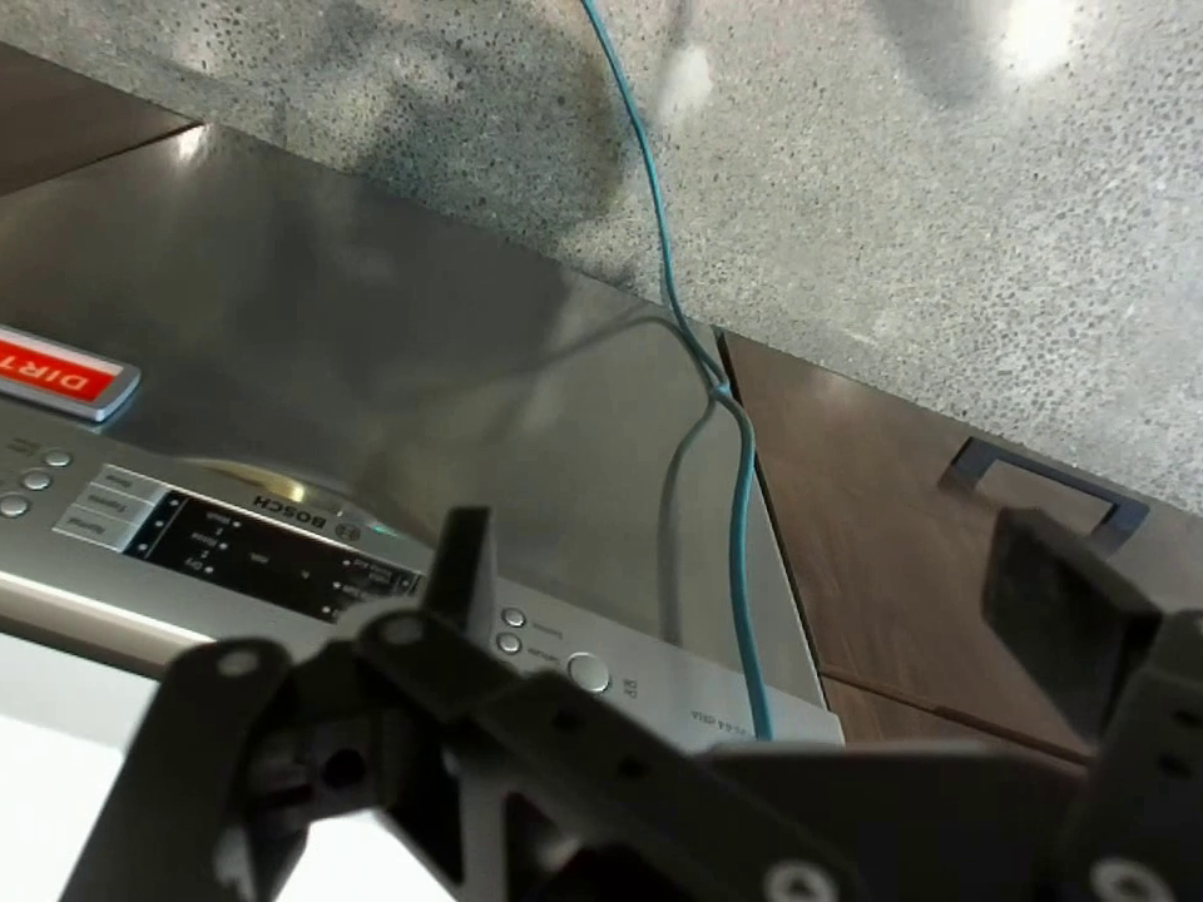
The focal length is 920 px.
From where the picture was taken, the handle is about 0.947m away.
The overall length of the dark display works out to 0.102m.
The range from the camera to the dark display is 0.405m.
